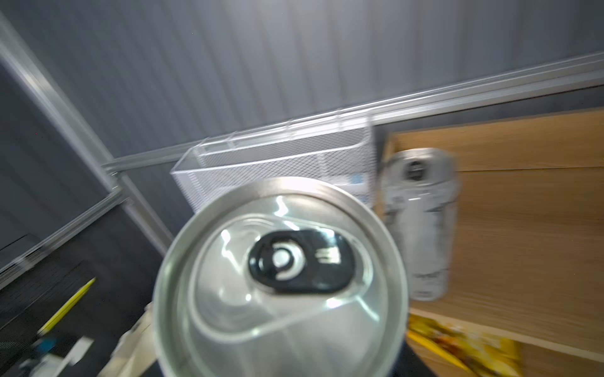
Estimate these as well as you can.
the surface at <500, 292> distance from viewpoint:
21.0 cm.
the surface at <526, 248> distance from viewpoint:
23.5 cm.
the surface at <484, 268> distance from viewpoint:
23.1 cm.
the surface at <245, 79> distance from viewpoint:
41.4 cm.
the surface at <168, 302> distance from viewpoint:
7.0 cm.
the surface at <39, 268> distance from viewpoint:
54.9 cm.
